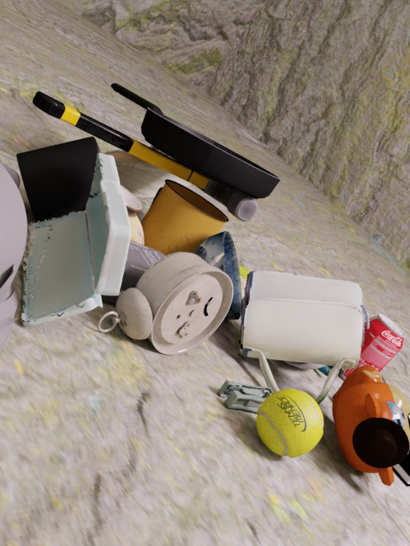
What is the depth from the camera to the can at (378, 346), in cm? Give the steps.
Edge pixels: (390, 319), (377, 370)
True size across the view: about 7.9 cm
Size in the image = sqrt((390 - 377)^2 + (370 - 319)^2) = 53 px
Focal length: about 700 px
Distance from the camera = focal length * true size / size in the image = 700 * 7.9 / 53 = 104.3 cm
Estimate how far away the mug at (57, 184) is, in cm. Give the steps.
Edge pixels: (18, 168), (99, 150)
True size across the view: about 9.2 cm
Size in the image = sqrt((99 - 18)^2 + (168 - 150)^2) = 83 px
Distance from the camera = focal length * true size / size in the image = 700 * 9.2 / 83 = 77.6 cm
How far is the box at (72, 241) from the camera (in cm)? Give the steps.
Edge pixels: (98, 154), (90, 310)
True size across the view: about 14.8 cm
Size in the image = sqrt((98 - 90)^2 + (310 - 154)^2) = 156 px
Distance from the camera = focal length * true size / size in the image = 700 * 14.8 / 156 = 66.4 cm
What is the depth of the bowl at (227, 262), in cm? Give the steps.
Edge pixels: (204, 239), (240, 316)
True size across the view: about 10.9 cm
Size in the image = sqrt((240 - 204)^2 + (316 - 239)^2) = 85 px
Distance from the camera = focal length * true size / size in the image = 700 * 10.9 / 85 = 89.8 cm
